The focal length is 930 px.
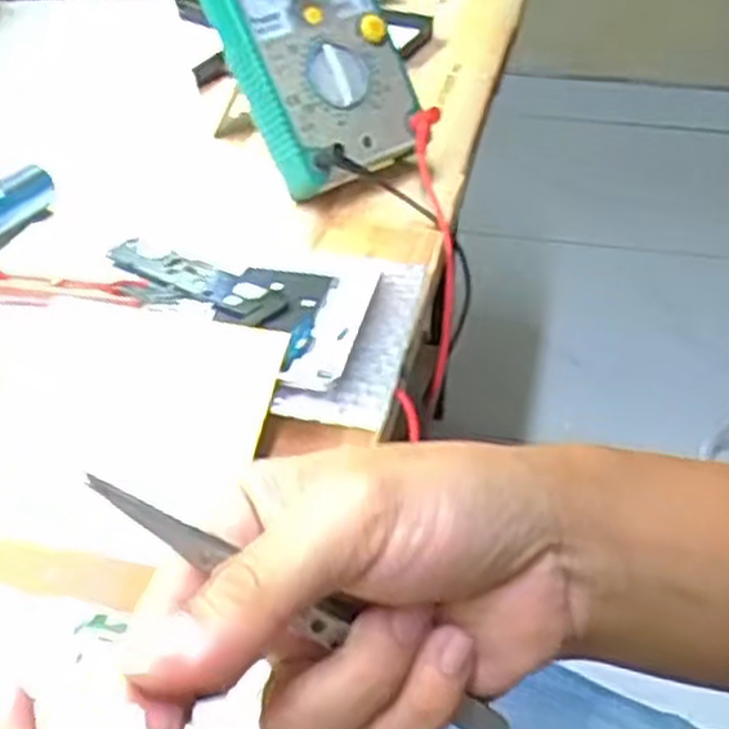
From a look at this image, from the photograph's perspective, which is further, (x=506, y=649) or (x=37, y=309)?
(x=37, y=309)

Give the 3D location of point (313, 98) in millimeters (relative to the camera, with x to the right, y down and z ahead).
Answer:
(-31, -161, 559)

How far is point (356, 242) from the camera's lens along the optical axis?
55.0cm

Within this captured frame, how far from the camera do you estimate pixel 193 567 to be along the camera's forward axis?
0.22 m

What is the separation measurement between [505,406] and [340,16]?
4.173ft

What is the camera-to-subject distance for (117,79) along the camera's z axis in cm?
72.6

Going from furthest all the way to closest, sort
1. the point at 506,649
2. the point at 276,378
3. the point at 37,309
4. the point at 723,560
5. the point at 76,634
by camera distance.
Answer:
the point at 37,309, the point at 276,378, the point at 76,634, the point at 723,560, the point at 506,649

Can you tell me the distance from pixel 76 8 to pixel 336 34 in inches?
10.30

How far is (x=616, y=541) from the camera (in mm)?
256

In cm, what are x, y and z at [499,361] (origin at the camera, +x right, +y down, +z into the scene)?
(25.4, -0.6, 177.3)

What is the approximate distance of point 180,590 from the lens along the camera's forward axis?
221 mm

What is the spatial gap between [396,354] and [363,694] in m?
0.24

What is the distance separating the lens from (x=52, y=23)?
709mm

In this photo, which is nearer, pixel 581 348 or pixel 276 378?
pixel 276 378

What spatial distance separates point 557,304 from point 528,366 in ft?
0.43

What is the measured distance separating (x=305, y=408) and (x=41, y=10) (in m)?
0.47

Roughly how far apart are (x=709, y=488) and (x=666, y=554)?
0.101 feet

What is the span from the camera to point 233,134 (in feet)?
2.14

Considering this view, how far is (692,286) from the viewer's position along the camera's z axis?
6.128 ft

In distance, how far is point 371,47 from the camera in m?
0.58

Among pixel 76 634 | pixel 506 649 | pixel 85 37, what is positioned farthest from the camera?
pixel 85 37

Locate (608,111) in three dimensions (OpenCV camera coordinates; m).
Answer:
(0.603, -0.627, 2.325)

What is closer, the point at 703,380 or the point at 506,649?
the point at 506,649
